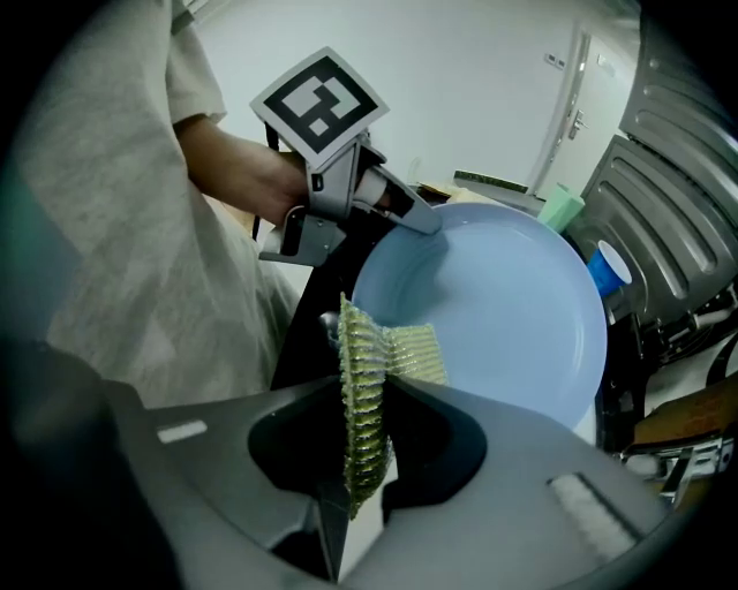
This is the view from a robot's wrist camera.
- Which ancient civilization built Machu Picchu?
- Machu Picchu was built by the Inca.
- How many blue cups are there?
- There is one blue cup.
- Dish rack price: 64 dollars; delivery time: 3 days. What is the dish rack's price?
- 64 dollars
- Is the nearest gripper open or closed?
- Closed on a scrubber.
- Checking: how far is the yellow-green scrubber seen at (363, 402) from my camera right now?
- Roughly 0.082 m
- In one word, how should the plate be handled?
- Carefully
